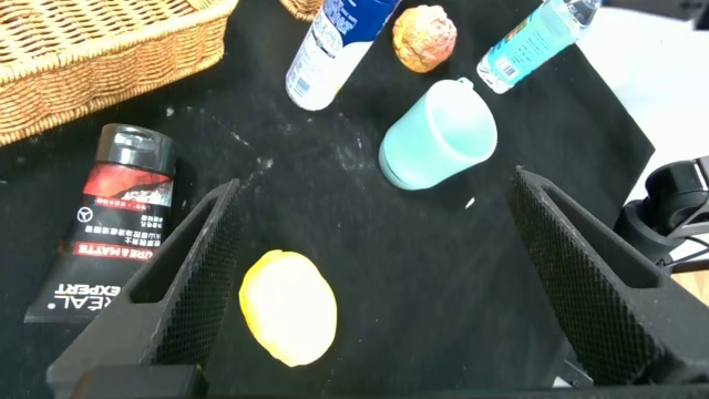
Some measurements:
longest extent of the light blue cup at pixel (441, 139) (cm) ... 11.1
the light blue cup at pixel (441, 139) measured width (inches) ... 2.8
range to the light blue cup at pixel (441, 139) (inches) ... 11.6
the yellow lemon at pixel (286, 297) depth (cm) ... 23.6
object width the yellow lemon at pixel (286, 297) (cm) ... 5.9
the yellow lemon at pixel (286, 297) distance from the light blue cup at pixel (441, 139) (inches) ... 6.9
